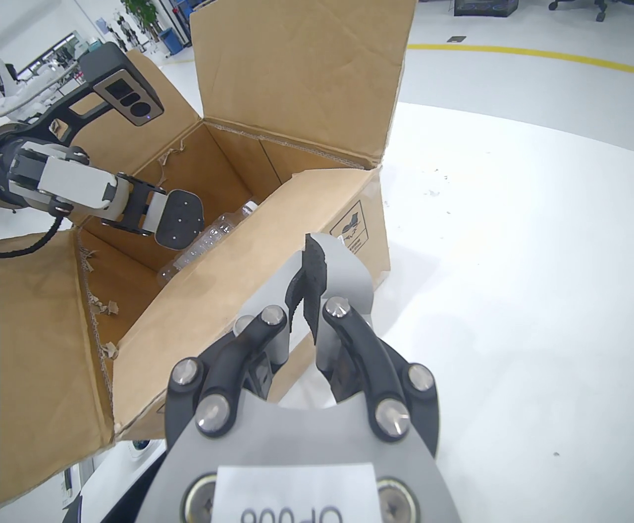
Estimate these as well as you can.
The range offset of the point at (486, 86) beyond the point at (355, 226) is 113.7 cm.
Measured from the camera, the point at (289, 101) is 21.0 cm away.
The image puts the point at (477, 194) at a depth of 30.3 cm.
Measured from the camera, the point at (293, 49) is 18.3 cm away.
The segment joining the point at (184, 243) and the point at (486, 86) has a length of 191.9 cm.
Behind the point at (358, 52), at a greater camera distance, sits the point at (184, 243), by 9.1 cm.
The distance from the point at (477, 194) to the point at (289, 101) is 26.7 cm.
